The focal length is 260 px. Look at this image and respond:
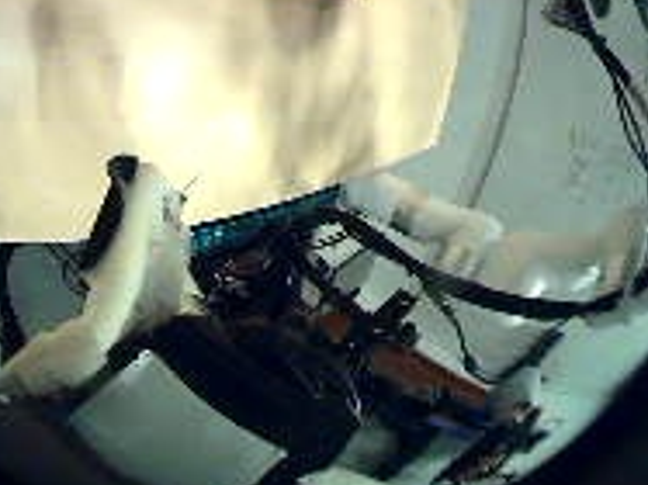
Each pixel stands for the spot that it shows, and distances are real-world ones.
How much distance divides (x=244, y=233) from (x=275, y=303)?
37.7cm

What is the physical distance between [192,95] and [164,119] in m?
0.04

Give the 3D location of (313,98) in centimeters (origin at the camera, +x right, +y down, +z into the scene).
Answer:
(-0.9, -17.5, 30.1)

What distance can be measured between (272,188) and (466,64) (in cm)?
110.8

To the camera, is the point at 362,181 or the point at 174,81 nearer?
the point at 174,81

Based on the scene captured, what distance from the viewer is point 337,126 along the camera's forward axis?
1.232 feet

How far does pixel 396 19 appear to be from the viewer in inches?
12.66

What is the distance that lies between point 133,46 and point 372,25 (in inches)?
13.01

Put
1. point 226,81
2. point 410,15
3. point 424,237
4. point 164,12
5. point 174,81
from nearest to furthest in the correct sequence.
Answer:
point 164,12
point 174,81
point 226,81
point 410,15
point 424,237

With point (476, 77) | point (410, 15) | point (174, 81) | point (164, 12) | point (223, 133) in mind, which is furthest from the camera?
point (476, 77)

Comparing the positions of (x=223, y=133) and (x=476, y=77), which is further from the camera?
(x=476, y=77)

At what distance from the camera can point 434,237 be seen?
506 millimetres

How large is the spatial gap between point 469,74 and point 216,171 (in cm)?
118.0

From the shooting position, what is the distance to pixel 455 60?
0.62 m

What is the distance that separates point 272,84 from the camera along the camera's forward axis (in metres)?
0.24

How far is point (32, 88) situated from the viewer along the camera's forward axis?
99 millimetres

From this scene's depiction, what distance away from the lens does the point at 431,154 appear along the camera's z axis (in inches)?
49.11

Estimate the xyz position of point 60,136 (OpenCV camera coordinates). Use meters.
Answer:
(-0.207, -0.049, 0.140)

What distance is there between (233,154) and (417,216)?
0.37 meters

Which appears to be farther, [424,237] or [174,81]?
[424,237]

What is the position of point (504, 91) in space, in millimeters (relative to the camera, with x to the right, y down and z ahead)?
(797, -491, 910)

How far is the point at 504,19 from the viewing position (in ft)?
2.40

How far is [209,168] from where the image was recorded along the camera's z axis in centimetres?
26.4
